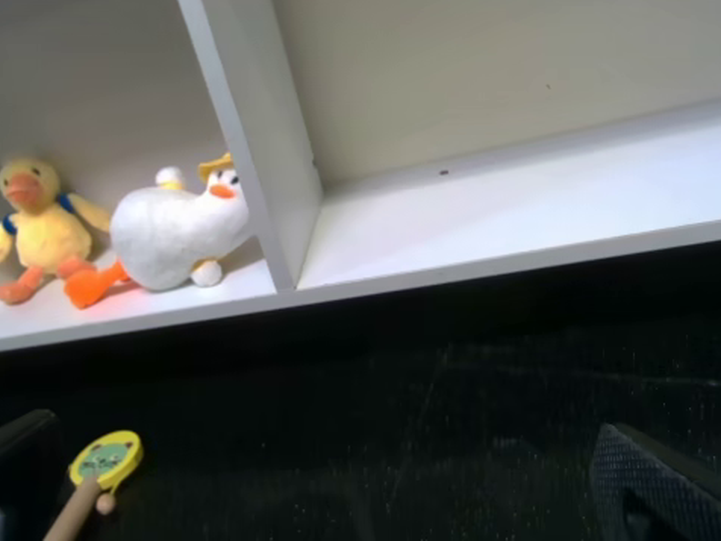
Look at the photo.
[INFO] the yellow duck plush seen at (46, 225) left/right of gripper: left
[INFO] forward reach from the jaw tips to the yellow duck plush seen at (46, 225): 13.4 inches
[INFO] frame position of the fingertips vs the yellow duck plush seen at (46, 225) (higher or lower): lower
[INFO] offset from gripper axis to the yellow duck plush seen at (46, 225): left: 9.4 inches, down: 4.0 inches
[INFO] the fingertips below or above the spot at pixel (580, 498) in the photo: above
